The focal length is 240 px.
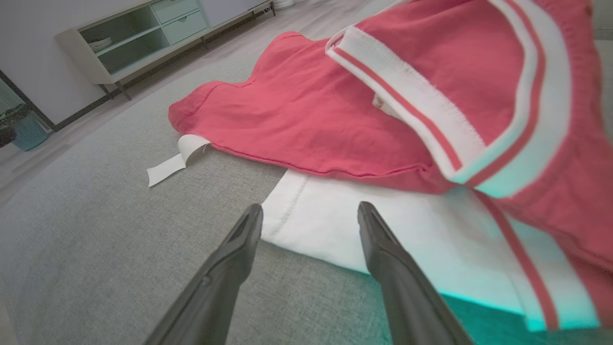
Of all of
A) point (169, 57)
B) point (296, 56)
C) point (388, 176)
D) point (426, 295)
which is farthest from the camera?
point (169, 57)

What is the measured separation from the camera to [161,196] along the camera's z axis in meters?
0.18

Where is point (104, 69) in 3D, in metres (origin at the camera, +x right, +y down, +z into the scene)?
(-1.370, -0.829, 1.537)

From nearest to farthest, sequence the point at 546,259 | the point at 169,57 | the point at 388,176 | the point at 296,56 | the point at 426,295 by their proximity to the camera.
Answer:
the point at 426,295
the point at 546,259
the point at 388,176
the point at 296,56
the point at 169,57

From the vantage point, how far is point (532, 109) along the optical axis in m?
0.08

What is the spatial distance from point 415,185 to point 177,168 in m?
0.18

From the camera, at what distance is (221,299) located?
0.221 ft

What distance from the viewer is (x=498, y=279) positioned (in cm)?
8.6

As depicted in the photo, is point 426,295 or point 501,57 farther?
point 501,57

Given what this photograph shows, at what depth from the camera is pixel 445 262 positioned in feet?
0.31

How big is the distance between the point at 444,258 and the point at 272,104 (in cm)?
18.0

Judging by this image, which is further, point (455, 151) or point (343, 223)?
point (343, 223)

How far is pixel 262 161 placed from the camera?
162 millimetres

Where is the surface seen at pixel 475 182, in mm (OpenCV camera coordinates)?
(56, -3, 78)

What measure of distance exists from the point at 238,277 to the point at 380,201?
0.08 m

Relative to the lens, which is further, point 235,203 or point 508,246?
point 235,203

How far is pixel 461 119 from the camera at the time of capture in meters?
0.10

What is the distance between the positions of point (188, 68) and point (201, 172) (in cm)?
216.1

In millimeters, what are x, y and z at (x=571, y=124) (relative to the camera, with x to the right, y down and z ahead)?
(89, -23, 75)

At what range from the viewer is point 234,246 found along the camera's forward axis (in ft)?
0.27

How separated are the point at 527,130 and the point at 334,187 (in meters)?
0.09

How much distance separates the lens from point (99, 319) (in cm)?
13.2

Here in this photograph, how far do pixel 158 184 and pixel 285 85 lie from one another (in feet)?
0.47
